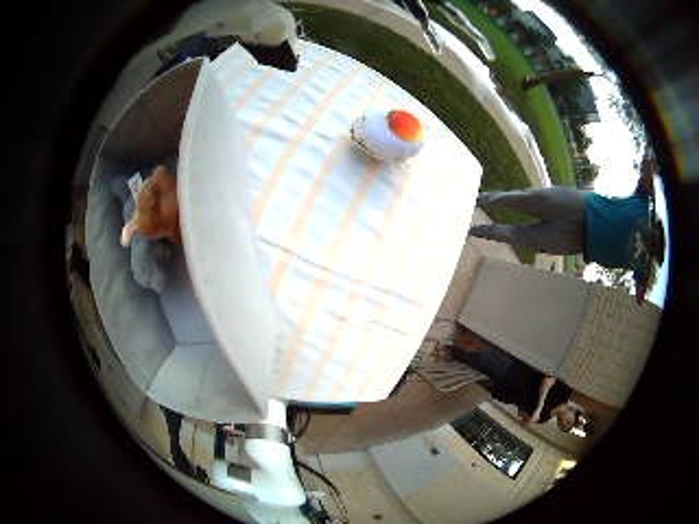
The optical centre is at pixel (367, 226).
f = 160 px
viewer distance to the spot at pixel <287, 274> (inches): 9
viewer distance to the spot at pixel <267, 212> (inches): 9
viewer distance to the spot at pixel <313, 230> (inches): 10
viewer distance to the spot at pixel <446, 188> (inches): 13
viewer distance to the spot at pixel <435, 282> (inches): 14
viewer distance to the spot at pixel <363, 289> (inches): 11
